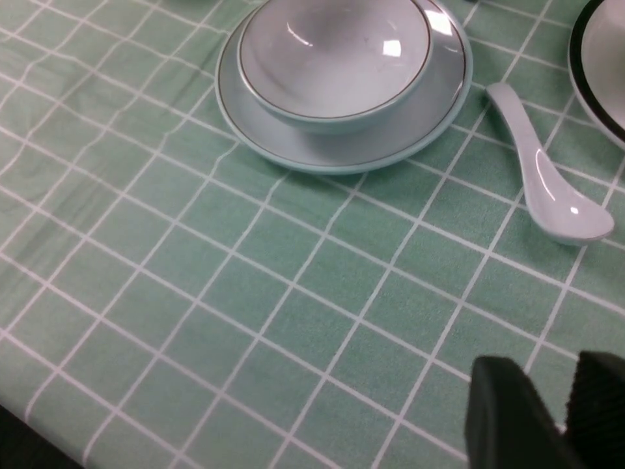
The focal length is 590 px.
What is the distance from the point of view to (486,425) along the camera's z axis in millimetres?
89

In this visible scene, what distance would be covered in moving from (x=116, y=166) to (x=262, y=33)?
14.1 centimetres

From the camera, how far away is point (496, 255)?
0.362 m

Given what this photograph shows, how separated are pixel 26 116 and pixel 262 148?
20.1 centimetres

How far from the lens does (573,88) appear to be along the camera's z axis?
39.4 cm

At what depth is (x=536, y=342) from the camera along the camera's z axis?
33.4 cm

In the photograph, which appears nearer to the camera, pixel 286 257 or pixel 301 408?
pixel 301 408

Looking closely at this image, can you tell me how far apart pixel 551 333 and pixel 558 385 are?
3.0cm

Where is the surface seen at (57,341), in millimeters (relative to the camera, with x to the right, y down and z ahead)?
(-159, 67, 374)

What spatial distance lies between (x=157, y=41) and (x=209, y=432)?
316 millimetres

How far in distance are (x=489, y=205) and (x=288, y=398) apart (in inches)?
6.92

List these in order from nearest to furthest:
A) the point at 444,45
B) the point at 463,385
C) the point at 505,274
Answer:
the point at 463,385 < the point at 505,274 < the point at 444,45

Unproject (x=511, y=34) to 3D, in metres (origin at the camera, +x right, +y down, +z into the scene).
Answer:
(0.149, -0.150, 0.443)

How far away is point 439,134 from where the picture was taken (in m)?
0.389

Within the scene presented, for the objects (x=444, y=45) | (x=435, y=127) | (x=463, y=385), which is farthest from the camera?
(x=444, y=45)

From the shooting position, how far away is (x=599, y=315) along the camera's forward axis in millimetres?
336

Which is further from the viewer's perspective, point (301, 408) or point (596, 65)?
point (596, 65)

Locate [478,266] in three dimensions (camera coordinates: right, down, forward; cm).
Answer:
(10.2, 1.9, 36.0)

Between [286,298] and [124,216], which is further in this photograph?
[124,216]

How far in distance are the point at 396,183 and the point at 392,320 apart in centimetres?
9.7

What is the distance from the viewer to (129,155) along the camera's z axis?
1.431 feet

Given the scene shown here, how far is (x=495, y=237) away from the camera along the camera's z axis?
368mm

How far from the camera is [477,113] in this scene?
1.358ft
